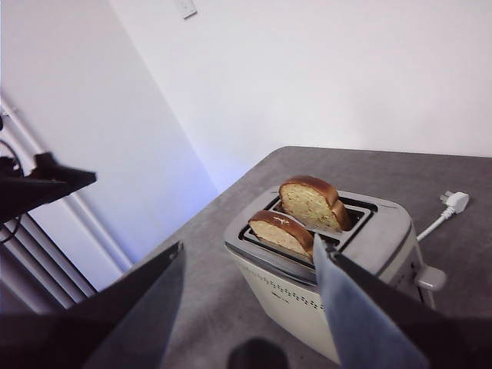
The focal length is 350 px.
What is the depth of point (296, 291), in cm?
40.6
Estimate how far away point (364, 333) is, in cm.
9.0
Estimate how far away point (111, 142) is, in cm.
142.9
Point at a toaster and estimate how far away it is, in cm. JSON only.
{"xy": [380, 242], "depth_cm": 37.9}
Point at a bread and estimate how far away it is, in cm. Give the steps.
Location: (310, 199)
Opposite edges: (311, 226), (320, 179)
Size in the image = √((320 − 311)² + (226 − 179)²) = 48 px
Actual size ≈ 6.8 cm
Distance = focal length × actual size / size in the image = 350 × 6.8 / 48 = 49.6 cm
